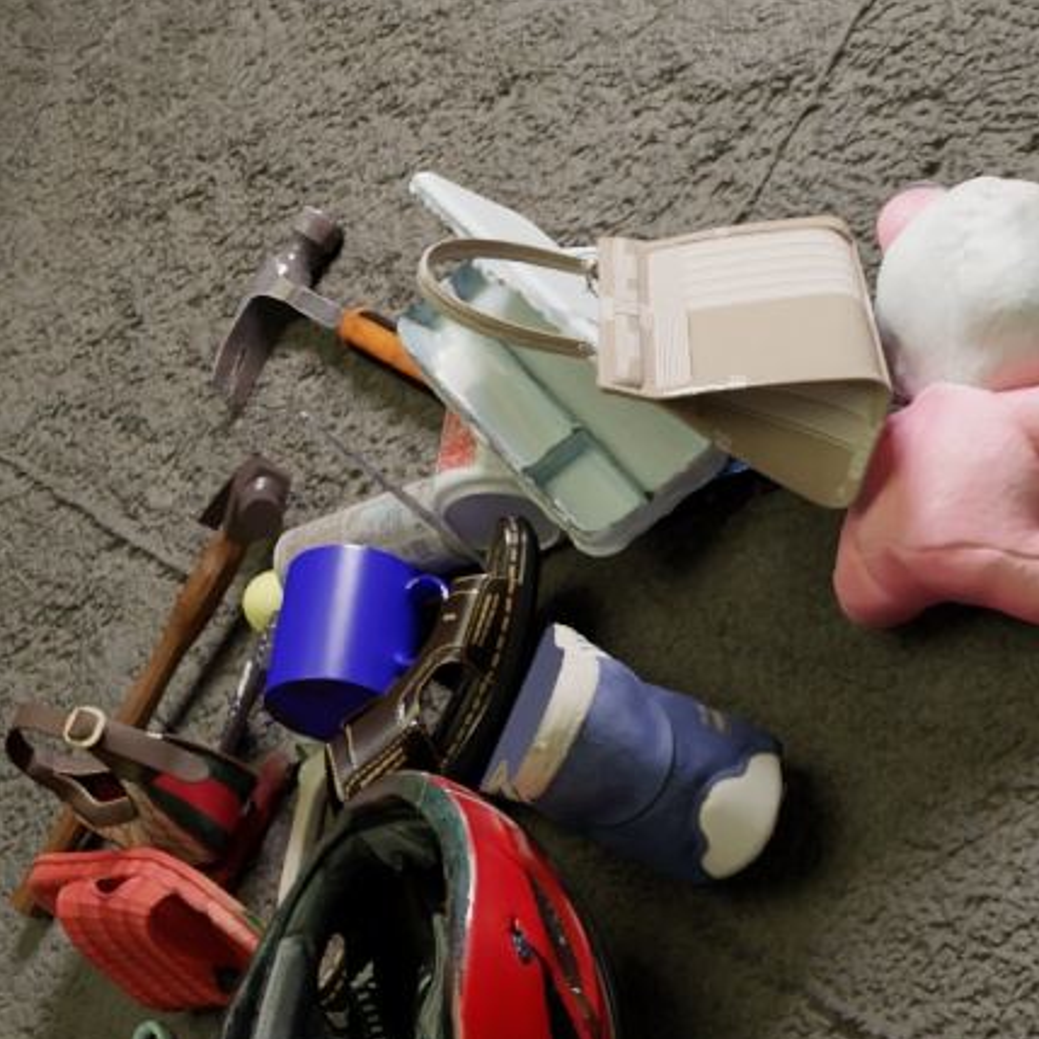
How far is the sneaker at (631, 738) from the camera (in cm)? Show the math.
Edge pixels: (515, 705), (776, 825)
True size parallel to the image plane ≈ 13.3 cm
Size in pixels = √((776 − 515)² + (825 − 705)²) = 287 px
Focal length ≈ 2220 px
Distance = focal length × true size ÷ size in pixels = 2220 × 13.3 ÷ 287 = 102.9 cm
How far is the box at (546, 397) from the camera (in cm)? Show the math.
Edge pixels: (411, 176), (661, 520)
True size parallel to the image plane ≈ 20.9 cm
Size in pixels = √((661 − 411)² + (520 − 176)²) = 425 px
Distance = focal length × true size ÷ size in pixels = 2220 × 20.9 ÷ 425 = 109.2 cm
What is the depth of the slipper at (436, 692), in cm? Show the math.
Edge pixels: (537, 544), (339, 802)
True size parallel to the image plane ≈ 16.4 cm
Size in pixels = √((537 − 339)² + (802 − 544)²) = 325 px
Distance = focal length × true size ÷ size in pixels = 2220 × 16.4 ÷ 325 = 112.0 cm
